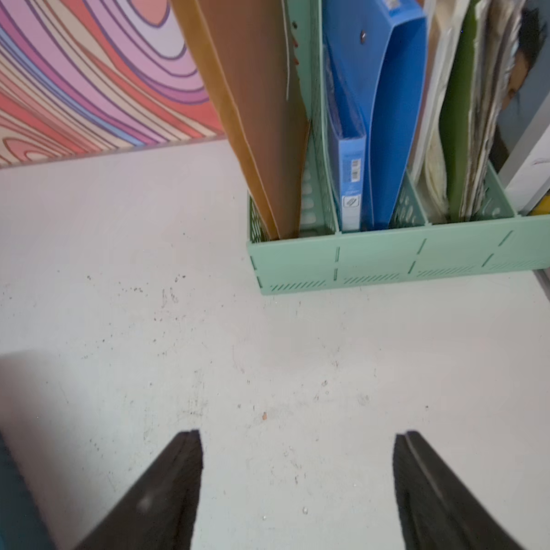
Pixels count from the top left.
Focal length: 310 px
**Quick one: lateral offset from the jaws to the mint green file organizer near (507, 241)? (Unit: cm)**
I'd say 19.4 centimeters right.

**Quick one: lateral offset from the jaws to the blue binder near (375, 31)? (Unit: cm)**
I'd say 4.1 centimeters right.

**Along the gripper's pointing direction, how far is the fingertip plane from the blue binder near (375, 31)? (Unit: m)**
0.169 meters.

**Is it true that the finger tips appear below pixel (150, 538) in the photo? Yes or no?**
No.

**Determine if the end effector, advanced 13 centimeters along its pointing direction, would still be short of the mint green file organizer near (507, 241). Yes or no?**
yes

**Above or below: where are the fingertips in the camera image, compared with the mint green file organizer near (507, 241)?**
The fingertips appear below the mint green file organizer near (507, 241) in the camera image.

